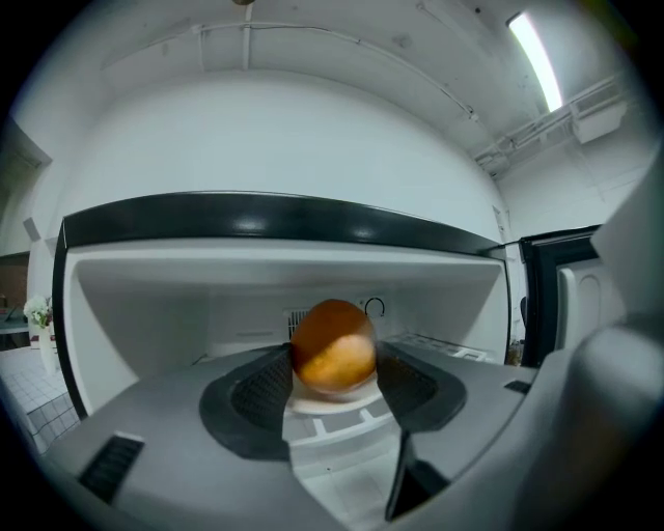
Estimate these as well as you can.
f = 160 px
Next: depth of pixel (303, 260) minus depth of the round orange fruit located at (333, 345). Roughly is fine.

-3 centimeters

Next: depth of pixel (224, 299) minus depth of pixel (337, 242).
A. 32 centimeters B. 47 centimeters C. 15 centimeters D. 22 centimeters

C.

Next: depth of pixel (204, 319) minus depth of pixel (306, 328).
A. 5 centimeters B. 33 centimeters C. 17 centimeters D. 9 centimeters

D.

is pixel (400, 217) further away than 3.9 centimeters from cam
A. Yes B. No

A.

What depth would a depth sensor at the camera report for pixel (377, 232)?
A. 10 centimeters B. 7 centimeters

B.

